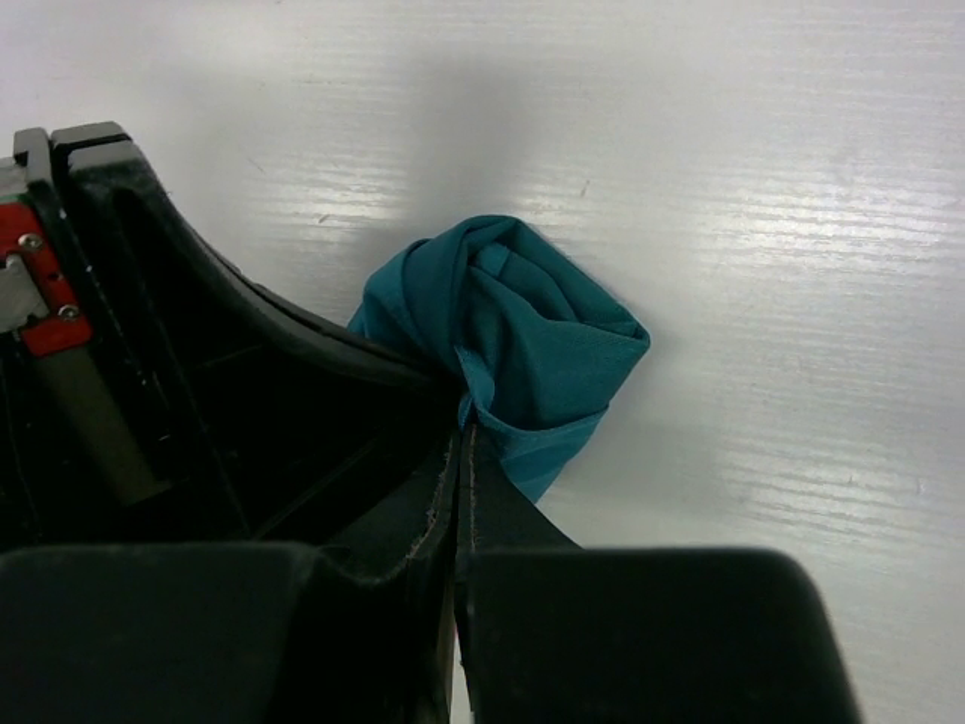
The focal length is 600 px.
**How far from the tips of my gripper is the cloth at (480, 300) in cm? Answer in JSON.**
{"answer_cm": 4}

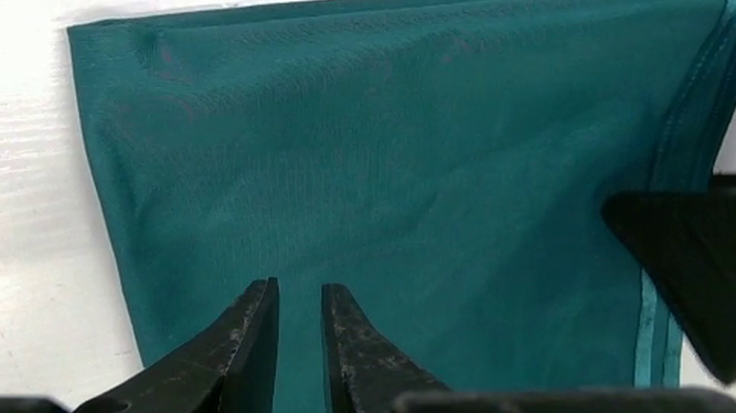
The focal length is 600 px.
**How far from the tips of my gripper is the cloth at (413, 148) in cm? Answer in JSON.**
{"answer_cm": 9}

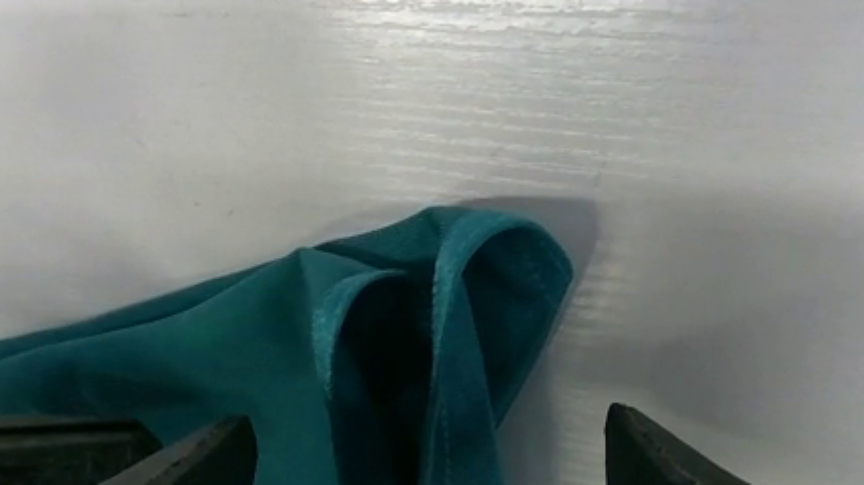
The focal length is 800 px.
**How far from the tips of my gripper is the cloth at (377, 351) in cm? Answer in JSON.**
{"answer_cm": 3}

